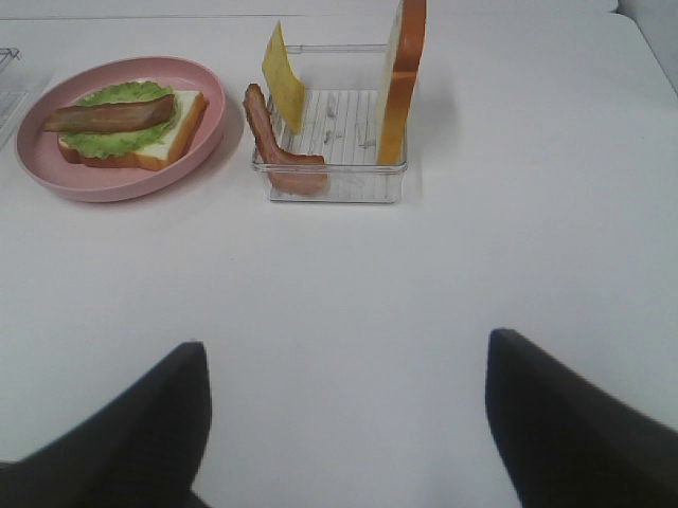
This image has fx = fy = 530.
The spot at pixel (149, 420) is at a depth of 9 cm.
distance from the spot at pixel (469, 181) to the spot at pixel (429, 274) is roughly 11 cm
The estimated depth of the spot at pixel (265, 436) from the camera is 35 cm.
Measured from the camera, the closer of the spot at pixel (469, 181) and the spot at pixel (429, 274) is the spot at pixel (429, 274).
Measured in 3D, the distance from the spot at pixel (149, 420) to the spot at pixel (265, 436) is 28 cm.
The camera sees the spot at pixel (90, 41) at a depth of 68 cm.
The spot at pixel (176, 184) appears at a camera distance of 50 cm.
